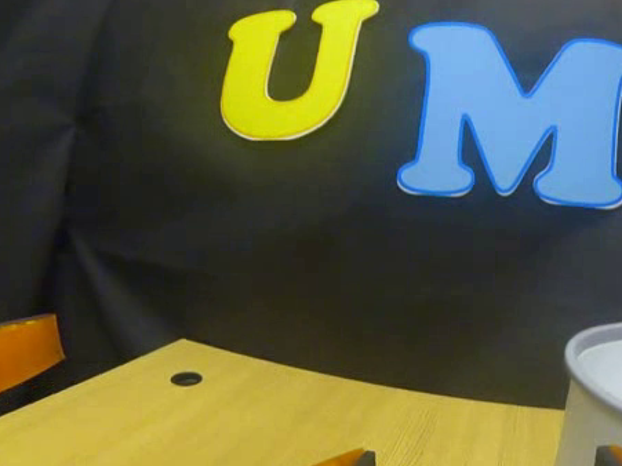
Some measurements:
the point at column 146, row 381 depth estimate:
57 centimeters
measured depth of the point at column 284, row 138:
62 centimeters
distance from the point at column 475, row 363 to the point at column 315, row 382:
22 centimeters
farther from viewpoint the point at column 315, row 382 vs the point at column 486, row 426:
the point at column 315, row 382
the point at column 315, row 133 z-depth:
60 centimeters
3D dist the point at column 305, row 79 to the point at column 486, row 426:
57 centimeters
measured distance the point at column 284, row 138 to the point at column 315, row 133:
4 centimeters
